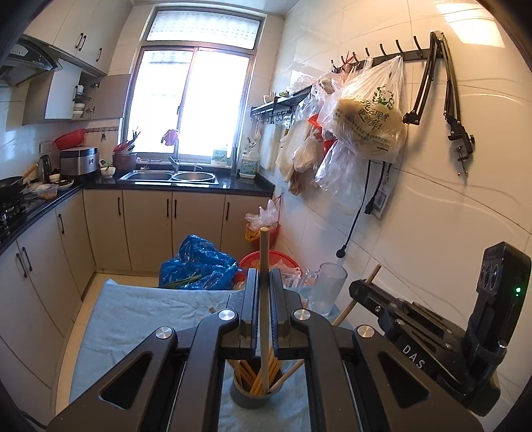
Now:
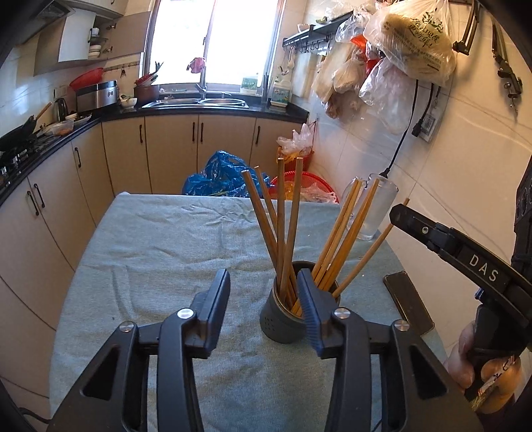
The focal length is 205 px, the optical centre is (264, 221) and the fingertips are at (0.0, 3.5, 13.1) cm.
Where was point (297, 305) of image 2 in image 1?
[256, 382]
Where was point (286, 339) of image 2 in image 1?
[251, 406]
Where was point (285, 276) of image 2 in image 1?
[238, 370]
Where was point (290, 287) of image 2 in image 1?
[245, 374]
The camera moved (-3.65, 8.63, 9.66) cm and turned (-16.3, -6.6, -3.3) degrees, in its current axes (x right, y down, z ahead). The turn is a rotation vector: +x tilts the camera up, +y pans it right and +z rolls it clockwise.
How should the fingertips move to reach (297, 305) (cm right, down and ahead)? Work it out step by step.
In image 1: (256, 382)
Lens distortion: too large to triangulate
Depth ≈ 21.7 cm
Right of the camera ≈ 3.7 cm
Down from the camera ≈ 9.5 cm
Offset = (right, down, depth) − fingertips = (3.7, 9.5, 21.7) − (0.0, 3.5, 13.1) = (3.7, 6.0, 8.6) cm
Would closing now pinch that exact spot? no
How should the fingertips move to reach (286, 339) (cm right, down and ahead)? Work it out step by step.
In image 1: (251, 406)
Lens distortion: too large to triangulate
Depth ≈ 24.1 cm
Right of the camera ≈ 2.9 cm
Down from the camera ≈ 15.8 cm
Offset = (right, down, depth) − fingertips = (2.9, 15.8, 24.1) − (0.0, 3.5, 13.1) = (2.9, 12.3, 11.0) cm
Would closing now pinch that exact spot? no
